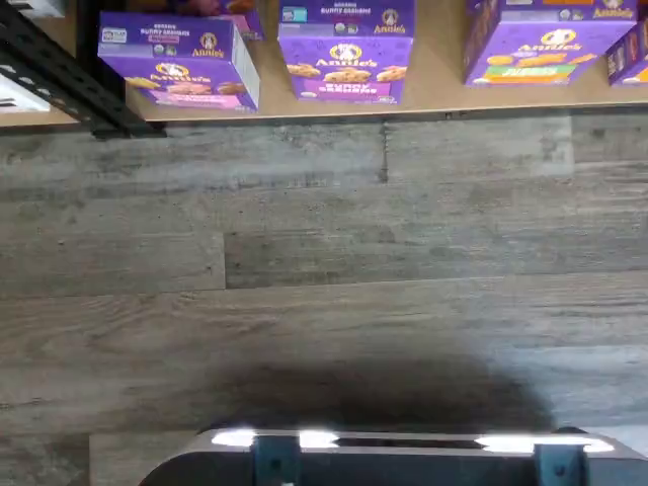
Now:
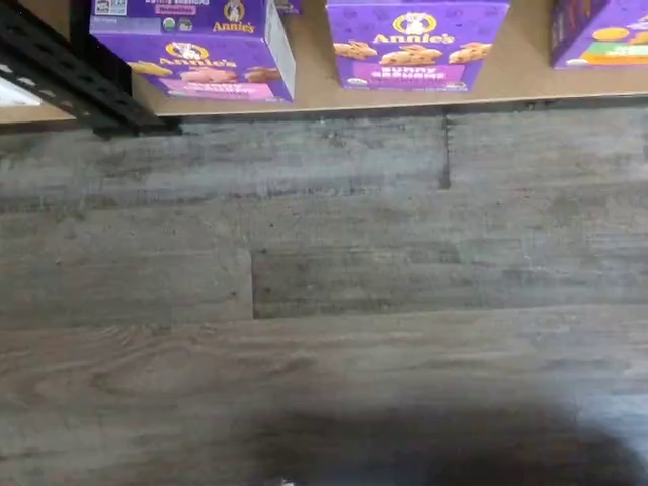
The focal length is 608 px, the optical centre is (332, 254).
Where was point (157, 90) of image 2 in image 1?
[147, 100]
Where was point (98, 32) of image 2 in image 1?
[104, 55]
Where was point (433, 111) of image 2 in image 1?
[373, 120]
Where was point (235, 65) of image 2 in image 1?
[209, 80]
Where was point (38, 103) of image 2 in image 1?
[48, 109]
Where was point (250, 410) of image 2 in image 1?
[222, 364]
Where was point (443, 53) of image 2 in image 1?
[371, 74]
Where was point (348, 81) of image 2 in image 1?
[302, 94]
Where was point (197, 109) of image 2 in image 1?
[180, 116]
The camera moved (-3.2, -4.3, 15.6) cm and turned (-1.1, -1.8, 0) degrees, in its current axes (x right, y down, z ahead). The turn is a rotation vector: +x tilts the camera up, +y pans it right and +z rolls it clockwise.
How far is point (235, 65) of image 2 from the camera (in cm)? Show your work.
In image 1: (209, 80)
Lens distortion: small
Without the rotation = (209, 80) rotated by (1.1, 1.8, 0) degrees = (228, 68)
Disparity in x = 228 − 235 = -7 px, too small to triangulate
Depth ≈ 53.3 cm
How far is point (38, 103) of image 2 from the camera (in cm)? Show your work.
In image 1: (48, 109)
Lens distortion: small
Without the rotation = (48, 109) rotated by (1.1, 1.8, 0) degrees = (70, 99)
Disparity in x = 70 − 38 = 32 px
Pixels from centre = 70 − 332 = -262 px
Depth = (focal length × move right − pixels from centre × move ahead) ÷ disparity = (608 × (-3.2) − (-262) × 15.6) ÷ 32 = (-1945.6 − (-4087.2)) ÷ 32 = 2141.6 ÷ 32 = 66.9 cm
